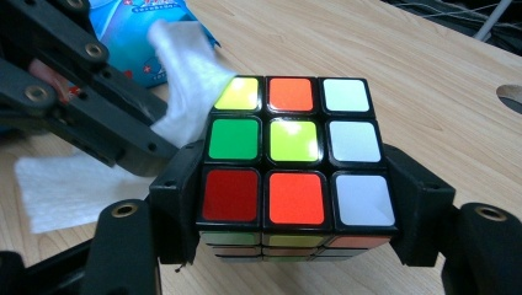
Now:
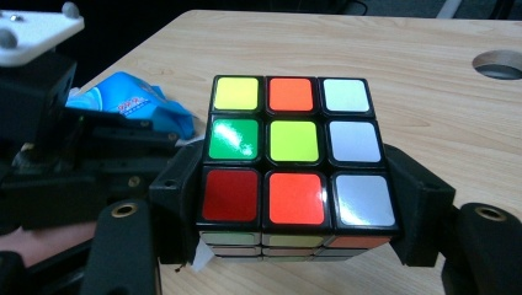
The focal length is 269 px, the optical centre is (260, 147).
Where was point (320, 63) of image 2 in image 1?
[355, 40]
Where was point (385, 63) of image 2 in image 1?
[417, 62]
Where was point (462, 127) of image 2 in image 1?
[471, 141]
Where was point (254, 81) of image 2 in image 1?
moved
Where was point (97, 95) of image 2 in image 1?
out of view
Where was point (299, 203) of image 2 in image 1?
moved
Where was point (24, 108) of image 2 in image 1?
out of view
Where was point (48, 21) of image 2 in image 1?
out of view
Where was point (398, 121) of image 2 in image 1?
[414, 117]
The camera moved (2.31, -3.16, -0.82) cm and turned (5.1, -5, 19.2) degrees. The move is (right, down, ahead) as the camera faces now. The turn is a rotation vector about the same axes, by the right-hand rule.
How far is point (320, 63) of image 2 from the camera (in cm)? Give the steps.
Match in image 1: (355, 40)
Lens distortion: small
Corrected for the turn = (355, 40) rotated by (-5.1, 5, -19.2) degrees = (341, 35)
Parallax in y = 35 - 63 = -28 px
Pixels from centre = 35 - 147 = -112 px
Depth = (focal length * move down - pixels from centre * move ahead) / parallax = (269 * (-3.16) - (-112) * (-0.82)) / (-28) = (-850.04 - 91.84) / (-28) = -941.88 / (-28) = 33.6 cm
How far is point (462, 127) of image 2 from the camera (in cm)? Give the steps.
Match in image 1: (471, 141)
Lens distortion: small
Corrected for the turn = (471, 141) rotated by (-5.1, 5, -19.2) degrees = (498, 87)
Parallax in y = 87 - 127 = -40 px
Pixels from centre = 87 - 147 = -60 px
Depth = (focal length * move down - pixels from centre * move ahead) / parallax = (269 * (-3.16) - (-60) * (-0.82)) / (-40) = (-850.04 - 49.2) / (-40) = -899.24 / (-40) = 22.5 cm
